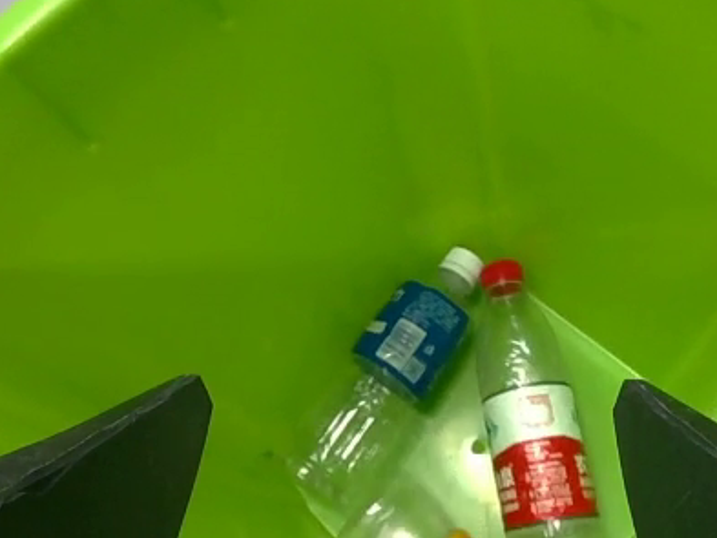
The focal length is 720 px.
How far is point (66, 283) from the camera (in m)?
0.29
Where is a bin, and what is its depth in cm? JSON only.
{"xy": [688, 90], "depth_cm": 27.5}
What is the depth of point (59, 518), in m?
0.09
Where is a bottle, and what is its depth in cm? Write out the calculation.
Location: (531, 413)
Opposite edges: (490, 443), (578, 428)
Apparent size = √((578 − 490)² + (443 − 428)²) = 89 px
True size ≈ 5.8 cm
Depth = focal length × true size ÷ apparent size = 720 × 5.8 ÷ 89 = 46.9 cm
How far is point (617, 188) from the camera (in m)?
0.36
